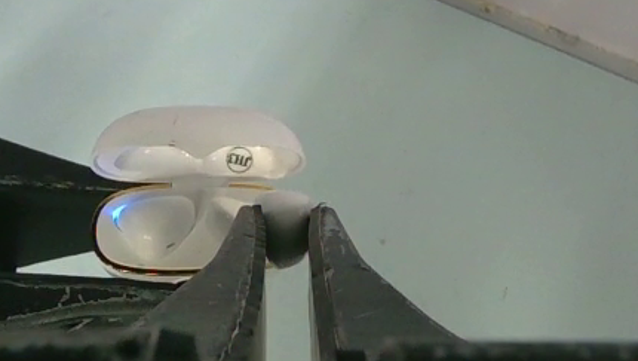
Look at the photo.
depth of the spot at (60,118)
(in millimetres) 600 millimetres.
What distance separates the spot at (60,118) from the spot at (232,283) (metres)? 0.561 metres.
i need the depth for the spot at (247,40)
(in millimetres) 627 millimetres.
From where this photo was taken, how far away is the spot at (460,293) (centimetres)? 52.4 centimetres.
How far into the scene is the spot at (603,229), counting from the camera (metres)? 0.542 metres.
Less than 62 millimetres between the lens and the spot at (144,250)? No.
